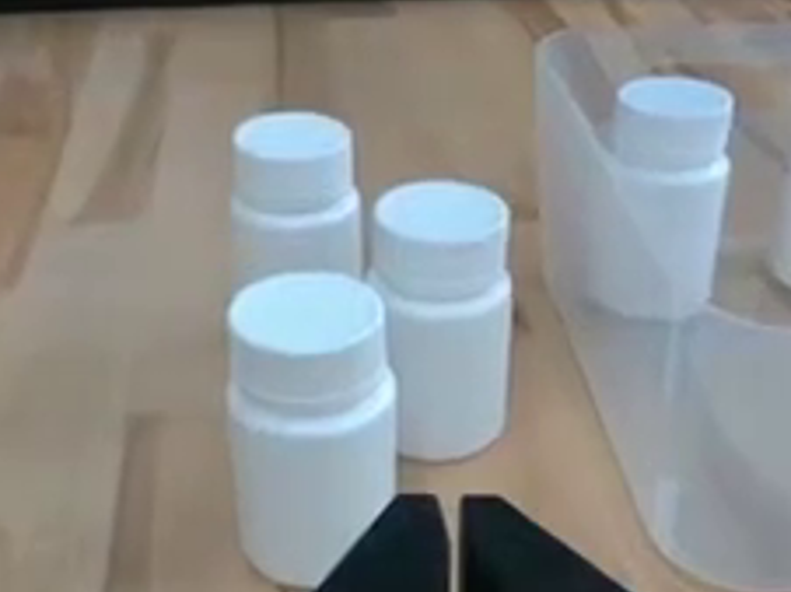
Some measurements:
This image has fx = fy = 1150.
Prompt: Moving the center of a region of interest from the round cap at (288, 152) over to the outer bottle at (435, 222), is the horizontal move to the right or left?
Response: right

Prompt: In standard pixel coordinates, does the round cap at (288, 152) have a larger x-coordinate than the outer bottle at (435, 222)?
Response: no

